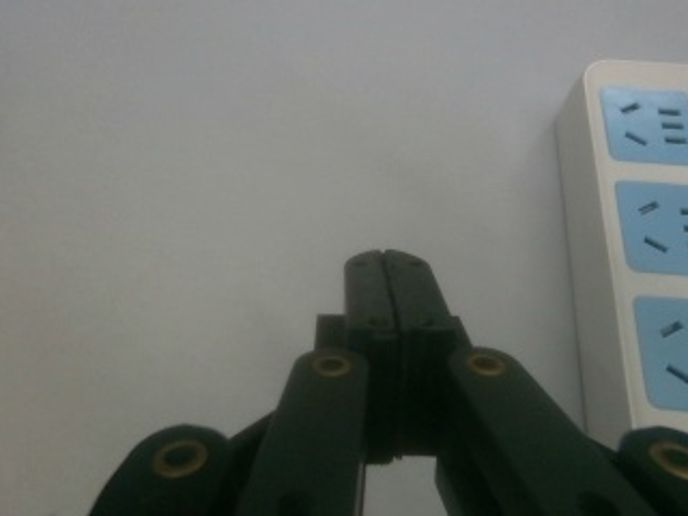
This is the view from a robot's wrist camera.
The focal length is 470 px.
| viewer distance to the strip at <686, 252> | 15.1 centimetres. |
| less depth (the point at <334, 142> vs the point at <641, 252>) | The point at <641, 252>. |
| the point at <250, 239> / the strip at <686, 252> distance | 15.2 centimetres. |
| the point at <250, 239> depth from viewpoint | 18.4 centimetres. |
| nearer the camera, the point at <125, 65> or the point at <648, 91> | The point at <648, 91>. |
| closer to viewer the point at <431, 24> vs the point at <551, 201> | The point at <551, 201>. |
